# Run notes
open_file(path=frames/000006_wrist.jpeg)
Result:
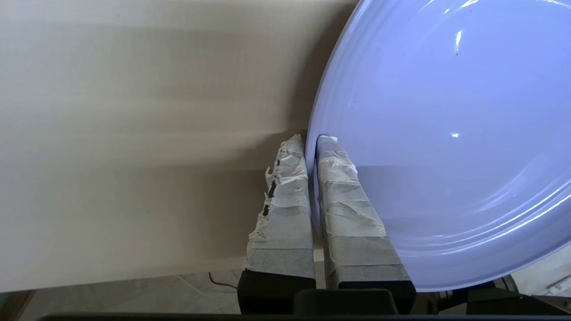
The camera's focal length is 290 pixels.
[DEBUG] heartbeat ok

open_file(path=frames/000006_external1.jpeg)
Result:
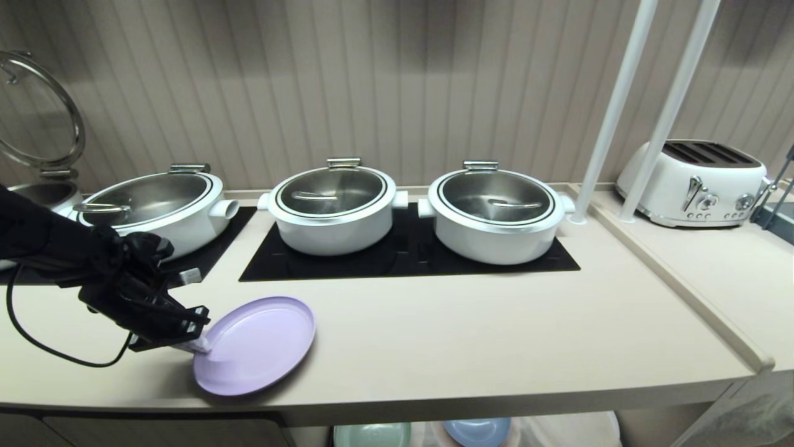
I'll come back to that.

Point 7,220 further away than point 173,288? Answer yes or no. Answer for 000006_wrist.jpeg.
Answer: No
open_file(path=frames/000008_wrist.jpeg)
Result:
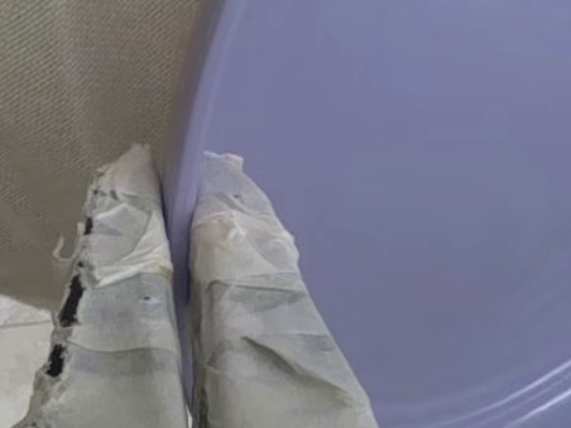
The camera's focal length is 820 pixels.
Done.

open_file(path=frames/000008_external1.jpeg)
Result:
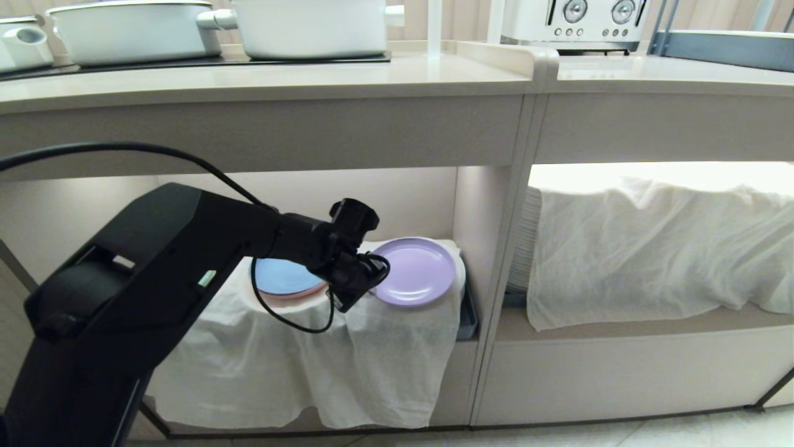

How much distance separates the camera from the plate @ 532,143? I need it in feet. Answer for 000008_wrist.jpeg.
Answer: 0.6ft
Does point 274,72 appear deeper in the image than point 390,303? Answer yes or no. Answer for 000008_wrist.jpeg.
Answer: No
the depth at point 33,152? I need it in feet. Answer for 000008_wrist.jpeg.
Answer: 0.5ft
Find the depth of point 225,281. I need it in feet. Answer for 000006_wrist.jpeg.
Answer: 4.9ft
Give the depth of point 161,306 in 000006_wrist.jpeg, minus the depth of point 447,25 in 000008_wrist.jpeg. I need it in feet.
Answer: 4.3ft
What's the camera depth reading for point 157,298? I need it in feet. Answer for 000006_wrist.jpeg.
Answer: 4.8ft
